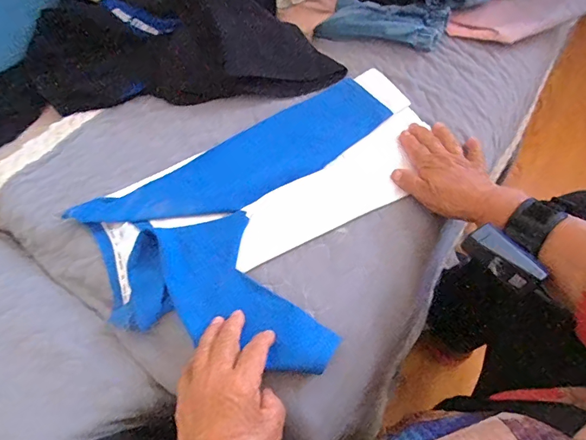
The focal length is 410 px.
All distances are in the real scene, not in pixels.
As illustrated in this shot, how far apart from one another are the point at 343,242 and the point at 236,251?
11.7cm

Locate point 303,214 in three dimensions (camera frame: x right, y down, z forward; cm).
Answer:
(1.2, -0.7, 46.9)

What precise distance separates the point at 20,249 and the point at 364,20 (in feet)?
1.911

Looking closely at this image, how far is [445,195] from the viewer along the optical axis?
1.431 ft

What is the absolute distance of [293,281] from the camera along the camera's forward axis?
1.407 ft

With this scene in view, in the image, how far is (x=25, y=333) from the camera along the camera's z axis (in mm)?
419

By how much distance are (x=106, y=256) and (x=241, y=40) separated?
340mm

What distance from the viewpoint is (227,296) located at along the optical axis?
422 millimetres

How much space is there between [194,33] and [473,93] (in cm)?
40.3

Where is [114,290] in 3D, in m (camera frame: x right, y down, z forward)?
(-0.199, 0.079, 0.457)

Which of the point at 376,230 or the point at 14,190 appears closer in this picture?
the point at 376,230

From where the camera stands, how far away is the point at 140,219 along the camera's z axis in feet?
1.591

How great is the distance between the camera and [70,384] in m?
0.405

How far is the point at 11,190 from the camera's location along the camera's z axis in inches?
20.54

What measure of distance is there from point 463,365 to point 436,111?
0.428 metres

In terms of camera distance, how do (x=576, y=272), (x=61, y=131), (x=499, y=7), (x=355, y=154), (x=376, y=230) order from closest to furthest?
(x=576, y=272), (x=376, y=230), (x=355, y=154), (x=61, y=131), (x=499, y=7)

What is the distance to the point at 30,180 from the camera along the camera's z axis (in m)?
0.527

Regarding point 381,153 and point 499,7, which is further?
point 499,7

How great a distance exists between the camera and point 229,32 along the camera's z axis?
571 mm

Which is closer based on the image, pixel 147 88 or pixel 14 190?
pixel 14 190

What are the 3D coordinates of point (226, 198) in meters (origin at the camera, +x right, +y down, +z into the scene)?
(-0.079, -0.026, 0.490)

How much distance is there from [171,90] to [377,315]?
1.392 ft

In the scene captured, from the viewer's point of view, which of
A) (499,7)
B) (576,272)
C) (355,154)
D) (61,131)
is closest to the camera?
(576,272)
